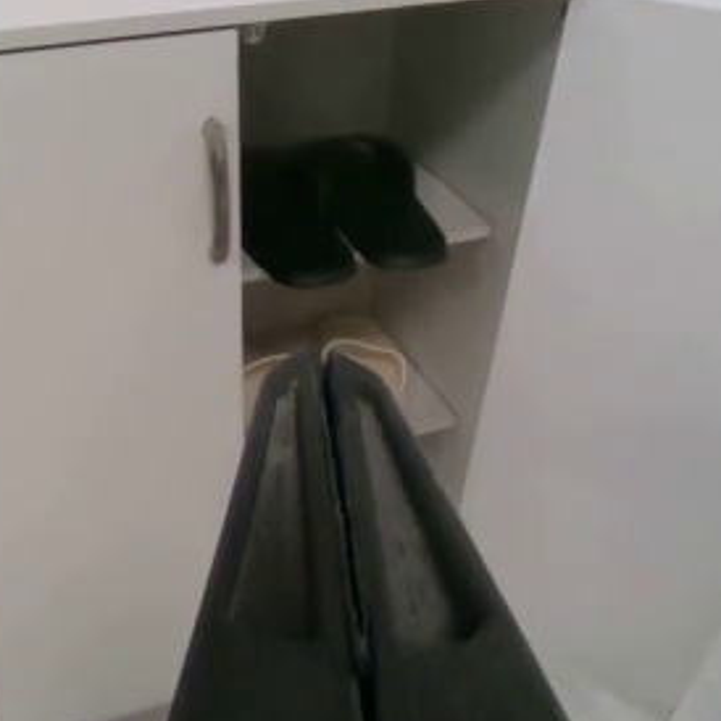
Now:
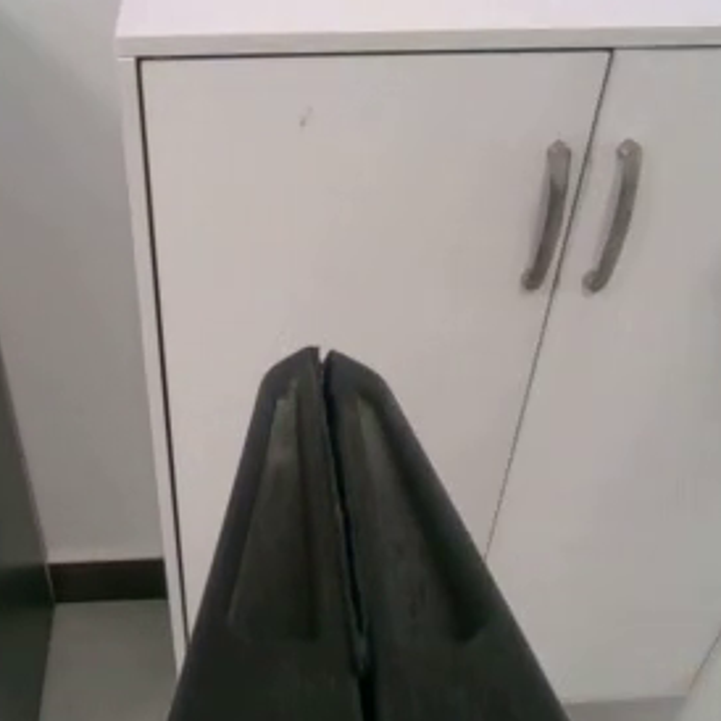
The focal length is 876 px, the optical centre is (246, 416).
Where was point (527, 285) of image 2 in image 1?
[215, 258]
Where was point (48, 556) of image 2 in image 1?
out of view
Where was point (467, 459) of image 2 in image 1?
[202, 435]
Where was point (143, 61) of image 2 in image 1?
out of view
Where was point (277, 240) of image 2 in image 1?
out of view
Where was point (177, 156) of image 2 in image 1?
out of view
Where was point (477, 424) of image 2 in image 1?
[203, 400]
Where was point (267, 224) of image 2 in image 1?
out of view
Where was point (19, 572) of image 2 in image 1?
out of view
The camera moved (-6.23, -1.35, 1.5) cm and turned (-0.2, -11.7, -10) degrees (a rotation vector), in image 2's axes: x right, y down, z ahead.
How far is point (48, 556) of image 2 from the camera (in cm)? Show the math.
Same point in image 1: out of view, so can't triangulate
Depth ≈ 108.5 cm
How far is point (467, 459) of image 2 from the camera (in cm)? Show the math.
Same point in image 1: (202, 435)
Lens distortion: small
With the camera's turn undone = (202, 435) rotated by (0.2, 11.7, 10) degrees = (379, 440)
Disparity in x = 379 − 467 = -88 px
Pixels from centre = 379 − 246 = 133 px
Depth = (focal length × move right − pixels from centre × move ahead) ÷ disparity = (876 × (-6.23) − 133 × 1.5) ÷ (-88) = (-5457.48 − 199.5) ÷ (-88) = -5656.98 ÷ (-88) = 64.3 cm
